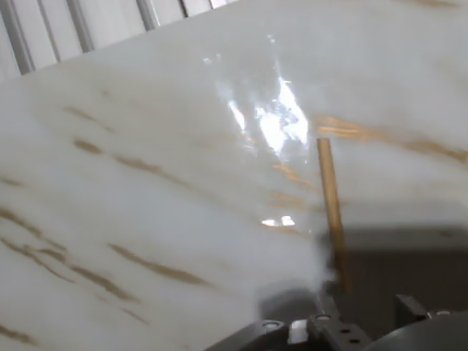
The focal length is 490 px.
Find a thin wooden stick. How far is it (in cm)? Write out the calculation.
Pixel: (323, 142)
Edges: (322, 138), (344, 292)
Size in pixels = √((344 - 322)² + (292 - 138)²) = 156 px
True size ≈ 10.2 cm
Depth = focal length × true size / size in pixels = 490 × 10.2 / 156 = 32.0 cm
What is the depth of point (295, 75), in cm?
31.8
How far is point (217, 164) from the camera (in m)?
0.322
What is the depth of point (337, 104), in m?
0.317
